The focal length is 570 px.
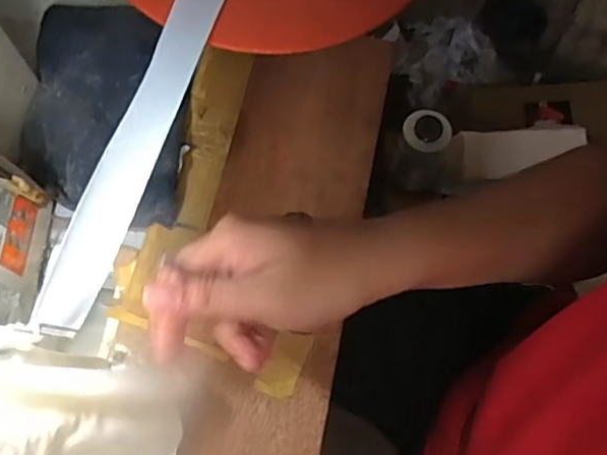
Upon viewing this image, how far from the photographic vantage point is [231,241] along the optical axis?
29.1 centimetres

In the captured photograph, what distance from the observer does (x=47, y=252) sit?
0.43 metres

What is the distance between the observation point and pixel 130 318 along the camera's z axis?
0.40 m

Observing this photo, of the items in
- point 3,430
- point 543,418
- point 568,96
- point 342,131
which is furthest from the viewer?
point 568,96

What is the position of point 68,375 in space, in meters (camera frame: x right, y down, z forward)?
(-0.119, 0.075, 0.301)

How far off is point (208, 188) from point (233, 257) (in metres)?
0.16

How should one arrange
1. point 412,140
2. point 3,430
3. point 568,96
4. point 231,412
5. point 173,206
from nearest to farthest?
point 3,430, point 231,412, point 173,206, point 412,140, point 568,96

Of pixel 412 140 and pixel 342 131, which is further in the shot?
pixel 412 140

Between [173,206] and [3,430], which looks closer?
[3,430]

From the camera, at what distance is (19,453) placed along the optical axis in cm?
28.1

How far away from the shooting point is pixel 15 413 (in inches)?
11.27

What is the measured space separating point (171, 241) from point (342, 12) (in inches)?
7.85

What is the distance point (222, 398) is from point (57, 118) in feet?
0.76

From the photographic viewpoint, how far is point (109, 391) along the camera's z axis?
309 millimetres

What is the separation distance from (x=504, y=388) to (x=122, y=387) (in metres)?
0.23

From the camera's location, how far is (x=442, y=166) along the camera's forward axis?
697 mm

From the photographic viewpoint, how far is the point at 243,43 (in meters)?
0.37

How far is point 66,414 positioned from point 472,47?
1.03 meters

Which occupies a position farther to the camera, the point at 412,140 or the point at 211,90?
the point at 412,140

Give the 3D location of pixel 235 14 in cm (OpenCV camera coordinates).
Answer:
(-4.4, -13.9, 38.0)

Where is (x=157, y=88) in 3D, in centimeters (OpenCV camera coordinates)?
(-8.8, -8.4, 35.4)

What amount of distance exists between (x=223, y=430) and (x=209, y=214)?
15.3 cm

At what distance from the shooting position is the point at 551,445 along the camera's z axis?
0.987 feet
